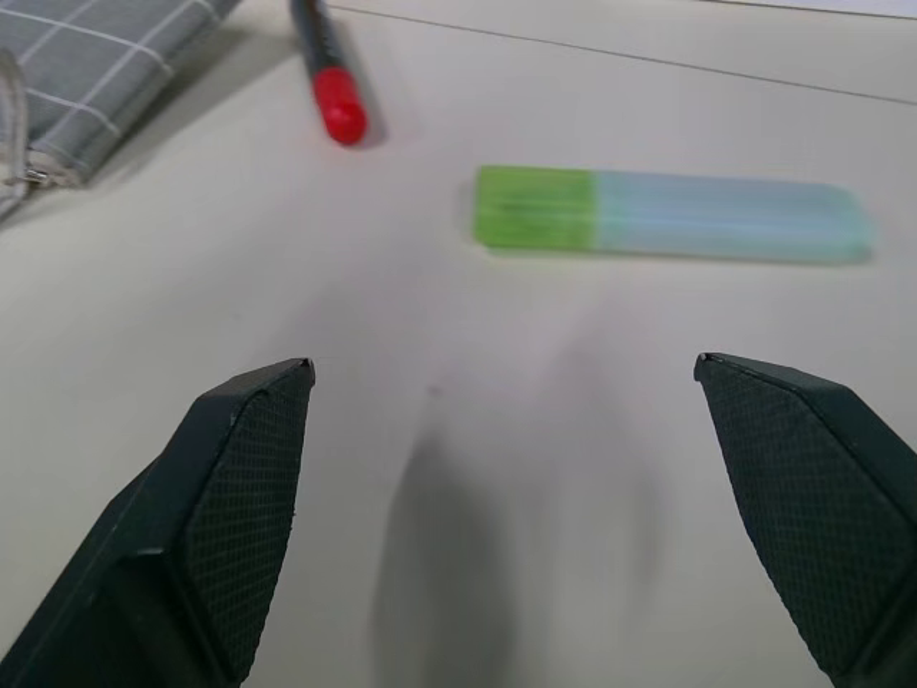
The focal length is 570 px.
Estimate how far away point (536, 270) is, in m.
0.177
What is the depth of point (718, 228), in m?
0.162
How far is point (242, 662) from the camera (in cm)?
6.7
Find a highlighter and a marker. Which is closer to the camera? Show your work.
Highlighter: at (669, 218), depth ≈ 16.2 cm
Marker: at (328, 80), depth ≈ 20.9 cm
Depths: 16.2 < 20.9
Answer: highlighter
